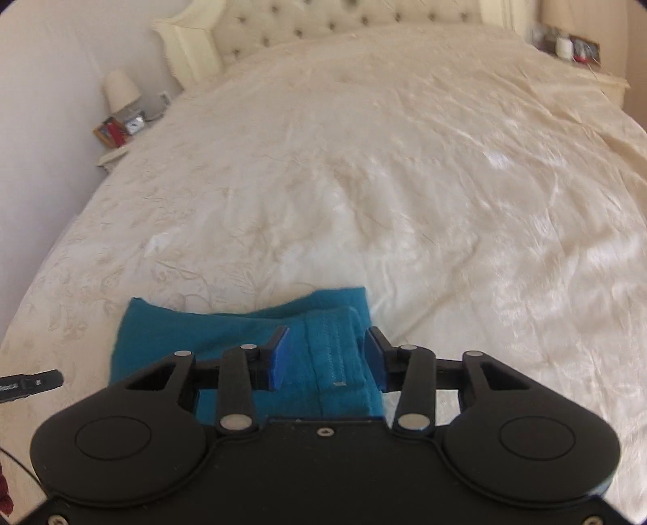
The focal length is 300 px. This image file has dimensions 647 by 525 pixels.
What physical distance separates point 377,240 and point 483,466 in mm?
317

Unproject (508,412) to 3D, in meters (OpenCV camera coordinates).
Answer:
(0.041, 0.033, 0.054)

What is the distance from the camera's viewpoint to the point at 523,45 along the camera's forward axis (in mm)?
742

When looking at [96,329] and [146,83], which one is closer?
[96,329]

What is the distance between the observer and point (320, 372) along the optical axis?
0.226 m

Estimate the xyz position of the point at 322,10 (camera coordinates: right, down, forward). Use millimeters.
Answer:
(-24, -1171, 1002)

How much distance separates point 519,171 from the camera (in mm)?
381

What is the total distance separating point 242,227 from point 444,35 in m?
1.080

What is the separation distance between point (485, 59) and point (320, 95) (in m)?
0.594

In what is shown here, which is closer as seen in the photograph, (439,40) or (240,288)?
(240,288)

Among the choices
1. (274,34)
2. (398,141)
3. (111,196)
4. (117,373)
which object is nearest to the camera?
(117,373)

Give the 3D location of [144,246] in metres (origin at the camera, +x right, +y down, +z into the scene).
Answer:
(-0.312, -0.034, 0.446)

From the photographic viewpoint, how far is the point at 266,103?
79.3 centimetres

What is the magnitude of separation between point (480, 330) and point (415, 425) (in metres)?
0.236

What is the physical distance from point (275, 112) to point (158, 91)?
4.050ft

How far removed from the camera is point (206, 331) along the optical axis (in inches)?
10.91

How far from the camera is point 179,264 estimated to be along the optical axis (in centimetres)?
39.7

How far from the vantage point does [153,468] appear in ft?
0.126

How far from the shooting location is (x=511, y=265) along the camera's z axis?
0.942ft

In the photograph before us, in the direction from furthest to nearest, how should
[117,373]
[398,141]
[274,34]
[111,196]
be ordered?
[274,34], [111,196], [398,141], [117,373]

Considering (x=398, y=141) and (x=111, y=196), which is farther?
(x=111, y=196)

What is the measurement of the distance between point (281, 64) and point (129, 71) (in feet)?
3.606

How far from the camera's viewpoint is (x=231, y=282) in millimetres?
352
